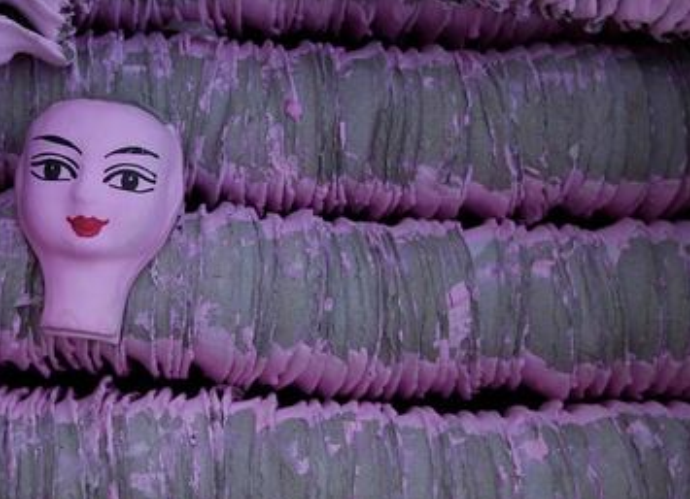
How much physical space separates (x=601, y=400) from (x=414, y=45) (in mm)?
217

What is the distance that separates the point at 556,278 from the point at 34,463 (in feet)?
0.93

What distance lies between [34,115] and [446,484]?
285mm

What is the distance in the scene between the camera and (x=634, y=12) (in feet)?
2.41

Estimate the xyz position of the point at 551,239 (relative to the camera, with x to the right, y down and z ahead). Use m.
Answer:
(0.11, -0.01, 0.78)

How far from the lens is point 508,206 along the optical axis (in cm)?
79

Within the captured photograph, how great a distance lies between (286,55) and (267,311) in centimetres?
14

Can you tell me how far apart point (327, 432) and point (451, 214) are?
5.5 inches

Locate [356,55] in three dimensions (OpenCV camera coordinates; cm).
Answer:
(1, -11, 79)

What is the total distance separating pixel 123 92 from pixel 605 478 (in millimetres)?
315

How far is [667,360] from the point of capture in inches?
30.2

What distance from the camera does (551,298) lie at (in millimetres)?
763

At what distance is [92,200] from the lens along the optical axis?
2.29ft

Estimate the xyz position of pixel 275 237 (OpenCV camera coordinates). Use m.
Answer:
(-0.04, -0.01, 0.76)

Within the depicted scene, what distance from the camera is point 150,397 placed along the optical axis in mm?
748

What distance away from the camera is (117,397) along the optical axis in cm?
75

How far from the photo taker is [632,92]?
771 mm

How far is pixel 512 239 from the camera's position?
30.7 inches
